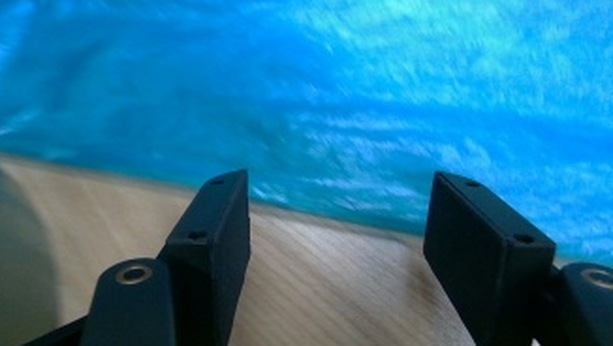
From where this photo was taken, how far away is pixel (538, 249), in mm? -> 67 millimetres
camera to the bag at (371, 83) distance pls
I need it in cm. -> 14.4 centimetres
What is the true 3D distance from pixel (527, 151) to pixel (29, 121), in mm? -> 171 millimetres
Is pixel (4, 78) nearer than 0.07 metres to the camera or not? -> No
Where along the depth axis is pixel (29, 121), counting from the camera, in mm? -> 145 millimetres
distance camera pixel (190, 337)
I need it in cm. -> 7.2 centimetres
